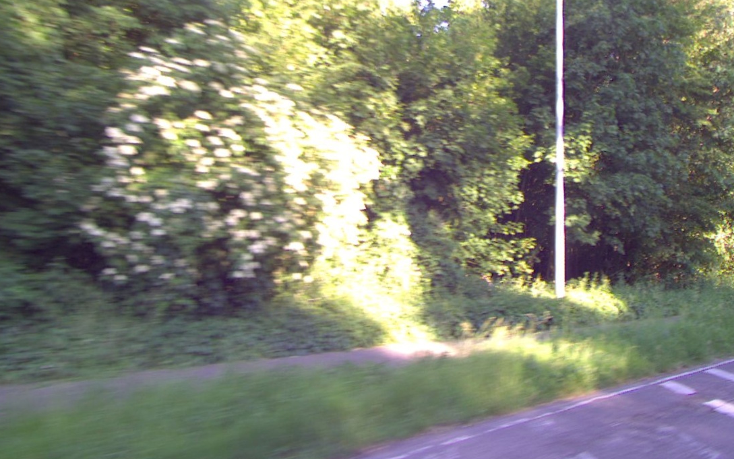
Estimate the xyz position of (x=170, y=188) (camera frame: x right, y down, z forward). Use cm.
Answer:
(-247, -49, 848)

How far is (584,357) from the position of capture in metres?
7.88

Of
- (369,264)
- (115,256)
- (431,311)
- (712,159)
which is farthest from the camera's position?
(712,159)

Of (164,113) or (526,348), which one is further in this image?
(164,113)

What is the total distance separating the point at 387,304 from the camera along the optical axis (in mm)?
11611

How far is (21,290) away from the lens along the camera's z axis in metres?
8.91

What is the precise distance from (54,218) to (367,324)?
16.5 feet

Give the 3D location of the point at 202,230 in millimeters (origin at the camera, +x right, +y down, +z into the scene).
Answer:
(-2129, 17, 8700)

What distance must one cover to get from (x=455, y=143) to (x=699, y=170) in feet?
37.0

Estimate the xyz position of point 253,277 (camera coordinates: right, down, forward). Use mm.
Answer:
(-1682, 688, 9921)

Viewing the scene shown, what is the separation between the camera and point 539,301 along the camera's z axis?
46.0 ft

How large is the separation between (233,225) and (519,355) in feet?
13.4

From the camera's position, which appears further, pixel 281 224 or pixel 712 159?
pixel 712 159

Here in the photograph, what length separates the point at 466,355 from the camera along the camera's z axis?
780 centimetres

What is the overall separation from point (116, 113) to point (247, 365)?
361cm

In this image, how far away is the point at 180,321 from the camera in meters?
8.58

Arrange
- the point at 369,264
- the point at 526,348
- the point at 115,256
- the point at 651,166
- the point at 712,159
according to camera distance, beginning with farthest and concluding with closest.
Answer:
the point at 712,159
the point at 651,166
the point at 369,264
the point at 115,256
the point at 526,348

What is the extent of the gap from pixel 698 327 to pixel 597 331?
1638mm

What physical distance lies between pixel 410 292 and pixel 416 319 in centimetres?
247

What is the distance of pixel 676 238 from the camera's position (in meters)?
21.7

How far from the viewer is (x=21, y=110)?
28.5 ft

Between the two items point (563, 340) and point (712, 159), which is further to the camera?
point (712, 159)

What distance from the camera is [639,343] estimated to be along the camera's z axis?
919 cm
